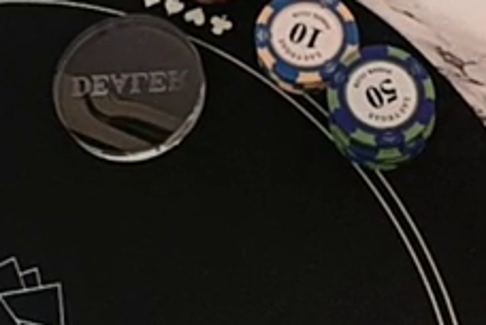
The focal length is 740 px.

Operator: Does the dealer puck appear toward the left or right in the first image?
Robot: Left
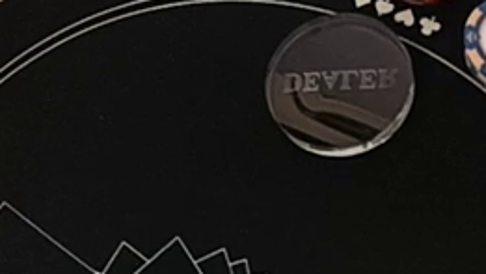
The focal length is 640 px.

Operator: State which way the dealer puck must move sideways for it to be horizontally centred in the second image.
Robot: Left
